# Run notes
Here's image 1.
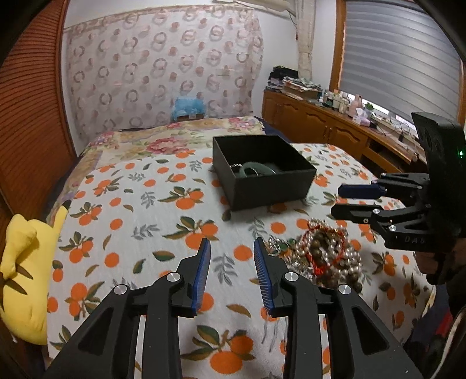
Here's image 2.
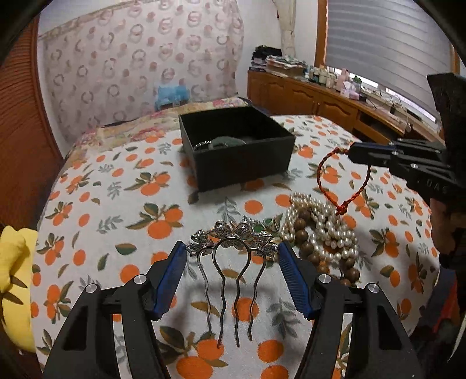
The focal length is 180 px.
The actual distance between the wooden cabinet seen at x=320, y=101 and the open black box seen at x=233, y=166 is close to 1453 mm.
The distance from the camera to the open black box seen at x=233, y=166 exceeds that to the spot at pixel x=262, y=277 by 57 mm.
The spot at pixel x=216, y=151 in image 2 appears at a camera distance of 178 mm.
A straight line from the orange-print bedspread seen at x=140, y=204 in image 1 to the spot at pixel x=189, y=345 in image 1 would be 199 mm long.
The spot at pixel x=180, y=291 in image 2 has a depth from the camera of 132 mm.
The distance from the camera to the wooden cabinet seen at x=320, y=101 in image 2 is 1195 mm.
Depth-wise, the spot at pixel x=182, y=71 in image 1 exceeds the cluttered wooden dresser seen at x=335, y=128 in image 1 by 308 mm.
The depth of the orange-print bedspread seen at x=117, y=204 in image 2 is 195 mm.
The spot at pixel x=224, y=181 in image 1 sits 257 mm from the camera.
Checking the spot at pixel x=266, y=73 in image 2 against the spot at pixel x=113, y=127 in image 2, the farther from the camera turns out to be the spot at pixel x=266, y=73 in image 2.
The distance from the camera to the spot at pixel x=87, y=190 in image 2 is 211 mm.
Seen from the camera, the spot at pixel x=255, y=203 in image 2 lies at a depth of 203 mm.
